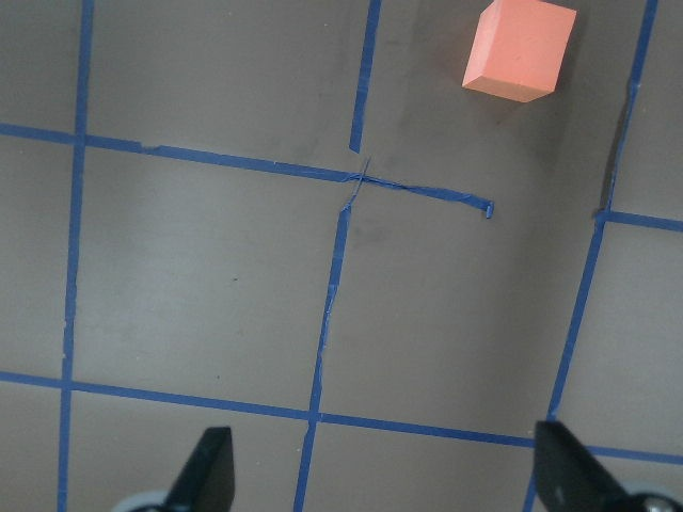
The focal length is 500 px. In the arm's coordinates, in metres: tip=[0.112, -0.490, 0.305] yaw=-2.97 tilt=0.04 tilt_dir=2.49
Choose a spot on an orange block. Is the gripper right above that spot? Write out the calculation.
Orange block: pixel (523, 34)
Where the gripper would land: (350, 275)
Gap right in the picture ≈ 0.133 m
Gap up in the picture ≈ 0.193 m
Picture right, in the arm's axes = (cos(yaw), sin(yaw)) = (cos(-2.97), sin(-2.97)) = (-0.985, -0.171)
Picture up, in the arm's axes = (-sin(yaw), cos(yaw)) = (0.171, -0.985)
Move = gap right · picture right + gap up · picture up = 0.133 · (-0.985, -0.171) + 0.193 · (0.171, -0.985) = (-0.098, -0.213) m
Goal = tip + move = (0.112, -0.490) + (-0.098, -0.213) = (0.014, -0.703) m
Length of the move = √((-0.098)² + (-0.213)²) = 0.234 m
Lined up (within 0.02 m)? 0.234 ≥ 0.02, so no
